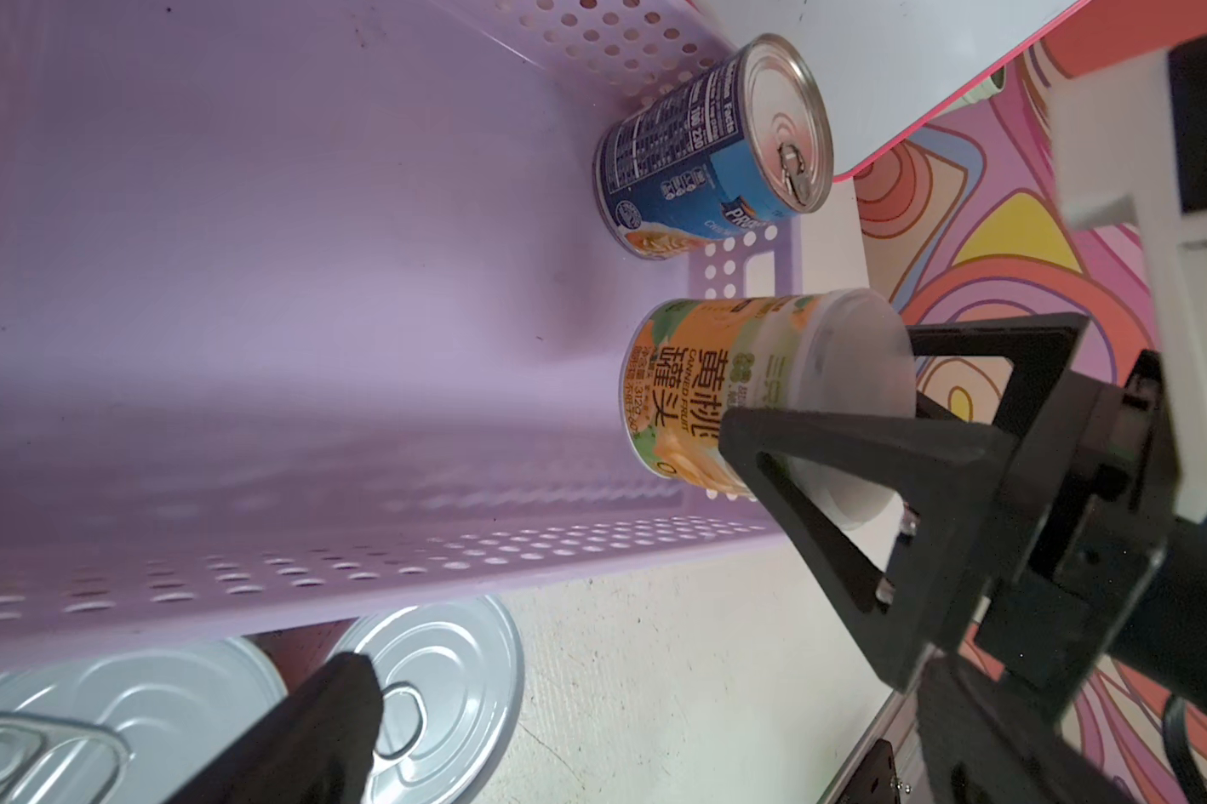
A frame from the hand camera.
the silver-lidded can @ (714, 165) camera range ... 0.29 m.
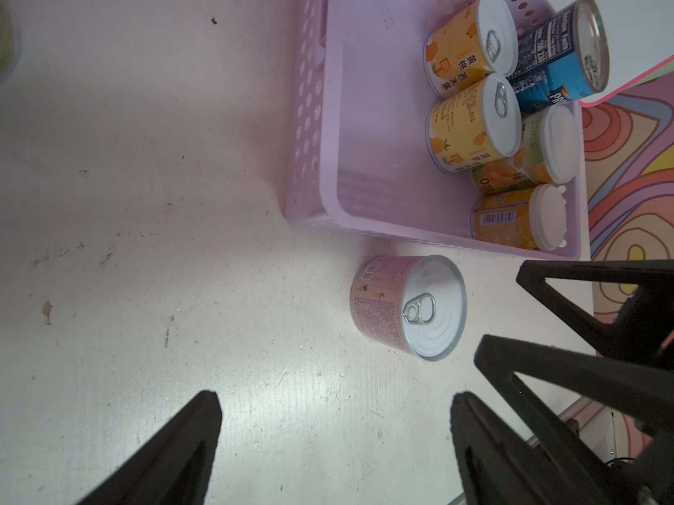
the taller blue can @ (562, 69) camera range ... 0.27 m.
